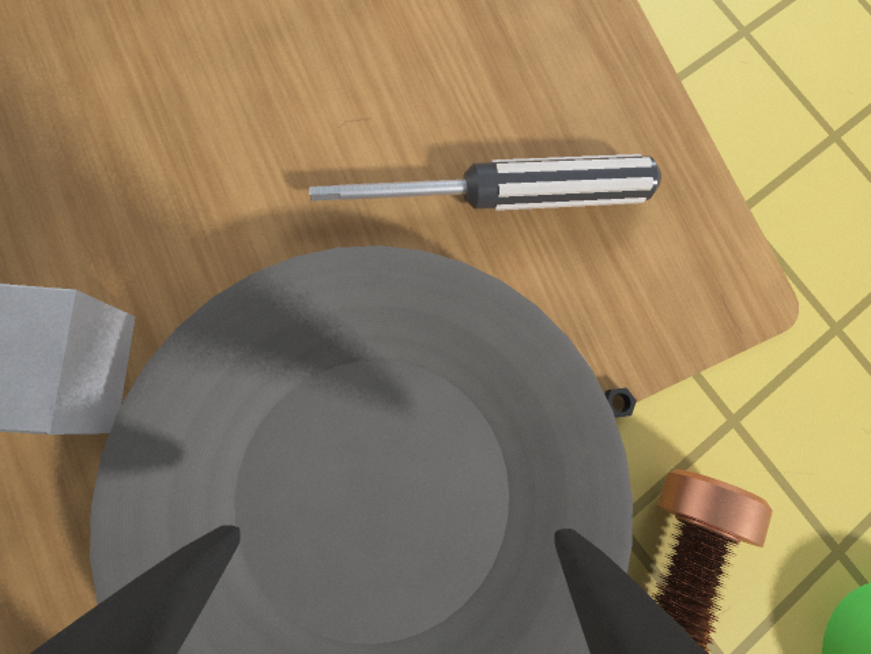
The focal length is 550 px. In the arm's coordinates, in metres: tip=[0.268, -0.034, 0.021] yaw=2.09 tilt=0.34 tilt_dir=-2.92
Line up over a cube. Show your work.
Cube: at (60, 361)
Spot straight below the gripper: (393, 515)
Offset right in the image ≈ -0.087 m
Offset up in the image ≈ 0.043 m
Image right, in the arm's axes = (cos(yaw), sin(yaw)) = (cos(2.09), sin(2.09)) = (-0.496, 0.868)
Image up, in the arm's axes = (-sin(yaw), cos(yaw)) = (-0.868, -0.496)
Move = offset right · image right + offset up · image up = -0.087 · (-0.496, 0.868) + 0.043 · (-0.868, -0.496) = (0.006, -0.097) m
Target = tip + move = (0.268, -0.034) + (0.006, -0.097) = (0.274, -0.131) m
Length of the move = √(0.006² + (-0.097)²) = 0.097 m
Lined up before moving (within 0.02 m)? 0.097 ≥ 0.02, so no
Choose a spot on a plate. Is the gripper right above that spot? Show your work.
Plate: at (368, 462)
Spot straight below the gripper: (393, 515)
Offset right in the image ≈ -0.009 m
Offset up in the image ≈ 0.017 m
Image right, in the arm's axes = (cos(yaw), sin(yaw)) = (cos(2.09), sin(2.09)) = (-0.496, 0.868)
Image up, in the arm's axes = (-sin(yaw), cos(yaw)) = (-0.868, -0.496)
Move = offset right · image right + offset up · image up = -0.009 · (-0.496, 0.868) + 0.017 · (-0.868, -0.496) = (-0.010, -0.016) m
Target = tip + move = (0.268, -0.034) + (-0.010, -0.016) = (0.258, -0.050) m
Length of the move = √((-0.010)² + (-0.016)²) = 0.019 m
Lined up (within 0.02 m)? 0.019 < 0.02, so yes
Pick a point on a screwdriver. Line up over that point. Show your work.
Screwdriver: at (527, 183)
Spot straight below the gripper: (393, 515)
Offset right in the image ≈ 0.042 m
Offset up in the image ≈ 0.110 m
Image right, in the arm's axes = (cos(yaw), sin(yaw)) = (cos(2.09), sin(2.09)) = (-0.496, 0.868)
Image up, in the arm's axes = (-sin(yaw), cos(yaw)) = (-0.868, -0.496)
Move = offset right · image right + offset up · image up = 0.042 · (-0.496, 0.868) + 0.110 · (-0.868, -0.496) = (-0.116, -0.018) m
Target = tip + move = (0.268, -0.034) + (-0.116, -0.018) = (0.152, -0.052) m
Length of the move = √((-0.116)² + (-0.018)²) = 0.117 m
Lined up before moving (within 0.02 m)? 0.117 ≥ 0.02, so no
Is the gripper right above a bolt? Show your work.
Bolt: at (705, 544)
Spot straight below the gripper: (393, 515)
Offset right in the image ≈ 0.092 m
Offset up in the image ≈ -0.006 m
Image right, in the arm's axes = (cos(yaw), sin(yaw)) = (cos(2.09), sin(2.09)) = (-0.496, 0.868)
Image up, in the arm's axes = (-sin(yaw), cos(yaw)) = (-0.868, -0.496)
Move = offset right · image right + offset up · image up = 0.092 · (-0.496, 0.868) + (-0.006) · (-0.868, -0.496) = (-0.040, 0.083) m
Target = tip + move = (0.268, -0.034) + (-0.040, 0.083) = (0.228, 0.049) m
Length of the move = √((-0.040)² + 0.083²) = 0.092 m
Lined up (within 0.02 m)? 0.092 ≥ 0.02, so no
